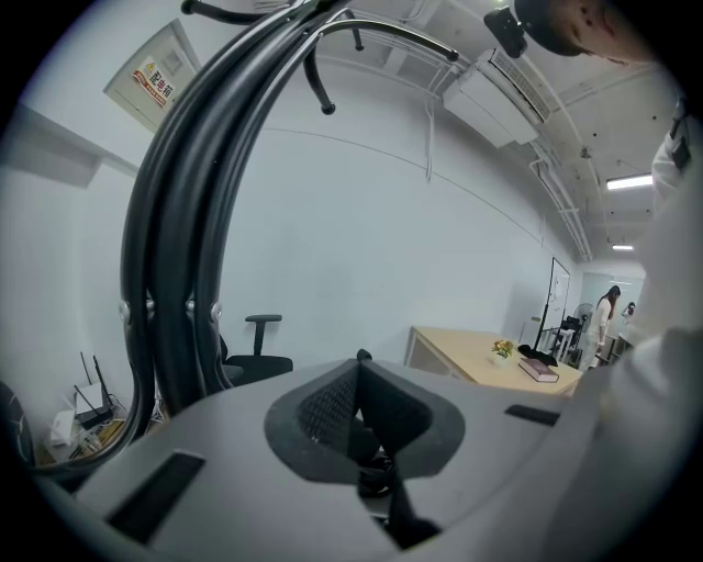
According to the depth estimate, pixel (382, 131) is 111 cm from the camera.
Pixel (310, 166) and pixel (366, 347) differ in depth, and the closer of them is pixel (310, 166).
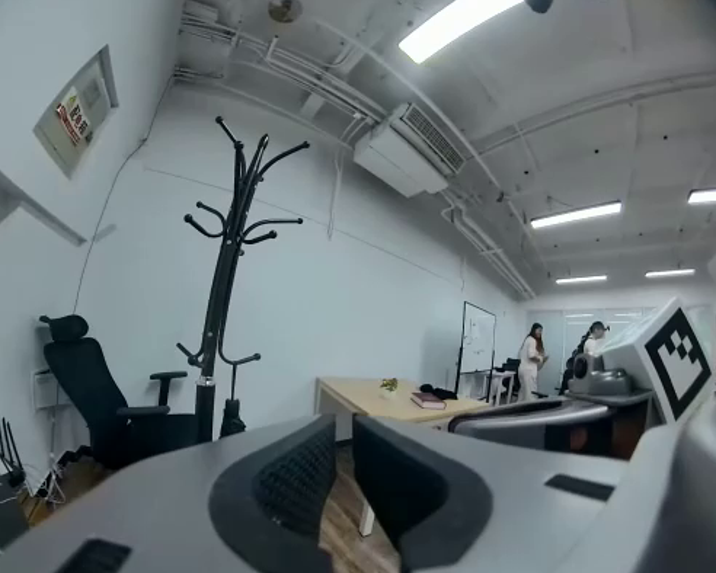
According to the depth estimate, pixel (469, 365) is 266 cm from the camera.
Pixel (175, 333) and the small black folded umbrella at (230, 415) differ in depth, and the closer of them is the small black folded umbrella at (230, 415).
